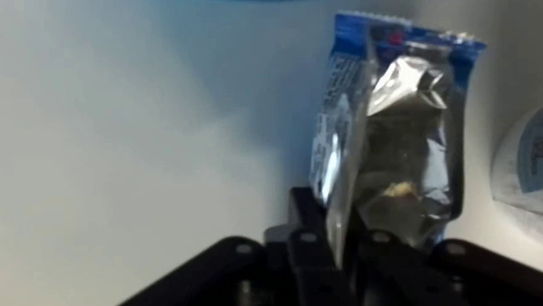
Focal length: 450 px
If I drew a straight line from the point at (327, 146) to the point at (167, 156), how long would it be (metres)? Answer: Straight line: 0.060 m.
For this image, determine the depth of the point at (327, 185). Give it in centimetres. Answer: 14.6 cm from the camera.
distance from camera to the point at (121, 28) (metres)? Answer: That's 0.162 m.
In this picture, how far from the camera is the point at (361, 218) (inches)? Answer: Looks like 5.7 in.
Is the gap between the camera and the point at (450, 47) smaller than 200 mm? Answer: Yes
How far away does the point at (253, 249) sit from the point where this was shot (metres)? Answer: It's 0.119 m away.
